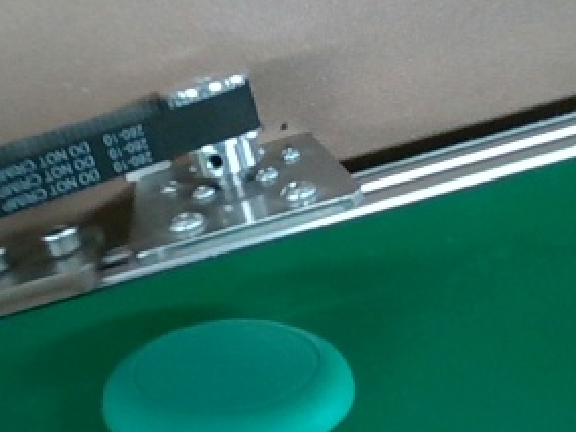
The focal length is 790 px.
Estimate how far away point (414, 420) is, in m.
0.182
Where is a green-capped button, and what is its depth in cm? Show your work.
Location: (224, 392)
Endpoints: (104, 394), (353, 394)
Span in the image = 353 - 104 = 249 px
True span ≈ 3.9 cm
Depth = focal length × true span / span in the image = 790 × 3.9 / 249 = 12.4 cm
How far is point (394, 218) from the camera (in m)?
0.161
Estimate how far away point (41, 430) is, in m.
0.166
